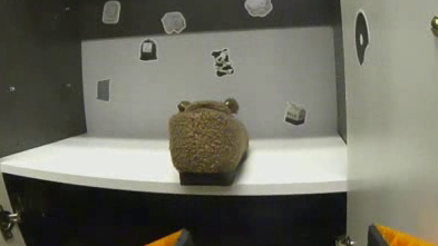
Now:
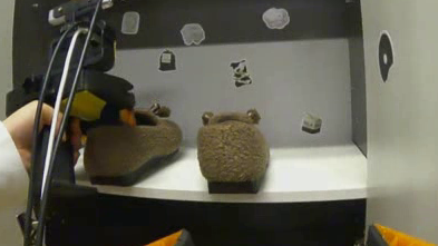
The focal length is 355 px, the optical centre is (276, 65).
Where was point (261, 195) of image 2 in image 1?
[236, 187]
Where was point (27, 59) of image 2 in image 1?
[4, 49]
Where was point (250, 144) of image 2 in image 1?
[222, 132]
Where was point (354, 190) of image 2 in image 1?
[335, 183]
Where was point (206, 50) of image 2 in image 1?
[187, 39]
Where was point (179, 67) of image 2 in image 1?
[160, 56]
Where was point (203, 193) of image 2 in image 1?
[175, 184]
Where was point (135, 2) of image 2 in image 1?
out of view
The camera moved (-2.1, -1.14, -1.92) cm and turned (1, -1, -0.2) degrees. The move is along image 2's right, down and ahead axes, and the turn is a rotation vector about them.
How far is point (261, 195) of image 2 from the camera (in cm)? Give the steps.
Same point in image 1: (236, 187)
Lens distortion: too large to triangulate
Estimated depth ≈ 38.0 cm
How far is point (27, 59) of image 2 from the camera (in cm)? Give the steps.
Same point in image 1: (4, 49)
Lens distortion: too large to triangulate
Estimated depth ≈ 43.9 cm
